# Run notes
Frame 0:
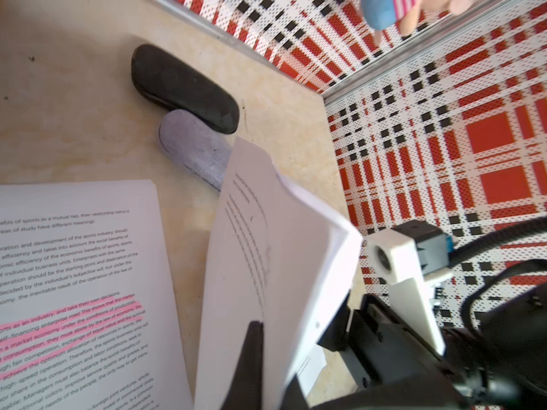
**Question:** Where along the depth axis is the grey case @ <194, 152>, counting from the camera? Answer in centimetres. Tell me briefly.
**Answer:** It's about 28.3 cm away.

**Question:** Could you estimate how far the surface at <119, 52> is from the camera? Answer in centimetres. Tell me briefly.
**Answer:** It's roughly 27.2 cm from the lens.

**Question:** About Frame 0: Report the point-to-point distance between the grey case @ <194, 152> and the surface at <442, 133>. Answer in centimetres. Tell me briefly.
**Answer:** Estimated: 62.9 cm.

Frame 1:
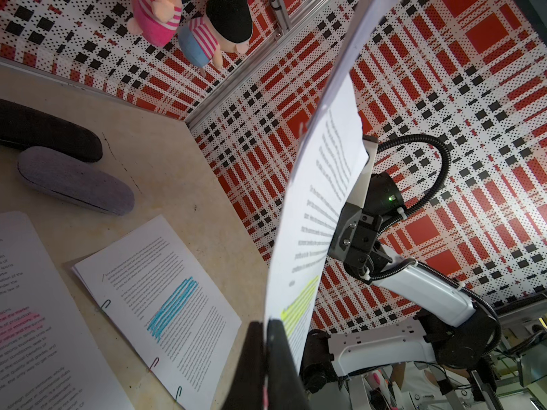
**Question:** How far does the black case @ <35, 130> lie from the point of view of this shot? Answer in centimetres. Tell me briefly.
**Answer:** I'd estimate 32.2 cm.

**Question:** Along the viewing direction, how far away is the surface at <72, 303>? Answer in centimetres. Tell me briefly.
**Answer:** Approximately 29.1 cm.

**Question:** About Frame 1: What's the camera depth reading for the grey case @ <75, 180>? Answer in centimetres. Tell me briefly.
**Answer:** Approximately 33.5 cm.

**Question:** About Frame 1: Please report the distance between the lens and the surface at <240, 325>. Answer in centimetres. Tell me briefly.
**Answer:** 54.2 cm from the camera.

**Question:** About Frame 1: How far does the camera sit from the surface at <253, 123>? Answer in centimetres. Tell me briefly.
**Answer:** Around 83.9 cm.

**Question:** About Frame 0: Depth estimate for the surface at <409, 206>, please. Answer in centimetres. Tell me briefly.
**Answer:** I'd estimate 66.3 cm.

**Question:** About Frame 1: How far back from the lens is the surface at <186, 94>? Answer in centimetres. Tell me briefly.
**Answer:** Somewhere near 76.3 cm.

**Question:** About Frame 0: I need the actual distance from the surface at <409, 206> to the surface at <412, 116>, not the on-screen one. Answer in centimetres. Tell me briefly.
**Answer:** Just about 23.0 cm.

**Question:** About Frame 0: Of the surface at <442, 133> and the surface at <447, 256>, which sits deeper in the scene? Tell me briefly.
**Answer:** The surface at <442, 133>.

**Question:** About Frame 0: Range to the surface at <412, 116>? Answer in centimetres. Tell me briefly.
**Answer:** It's about 64.6 cm away.

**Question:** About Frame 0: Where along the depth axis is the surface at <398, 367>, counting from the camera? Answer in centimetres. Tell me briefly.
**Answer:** That's 18.7 cm.

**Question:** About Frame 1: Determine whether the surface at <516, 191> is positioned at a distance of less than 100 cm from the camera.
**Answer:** Yes.

